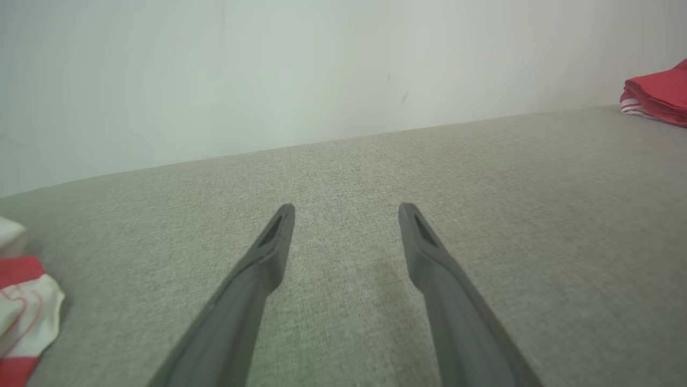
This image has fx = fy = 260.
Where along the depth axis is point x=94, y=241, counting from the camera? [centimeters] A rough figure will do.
15 centimeters
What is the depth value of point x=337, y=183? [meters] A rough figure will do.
0.19 meters
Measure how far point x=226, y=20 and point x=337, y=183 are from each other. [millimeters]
296 millimeters
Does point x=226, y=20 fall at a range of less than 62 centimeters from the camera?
Yes
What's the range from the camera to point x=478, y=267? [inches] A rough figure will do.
5 inches
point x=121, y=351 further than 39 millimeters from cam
Yes
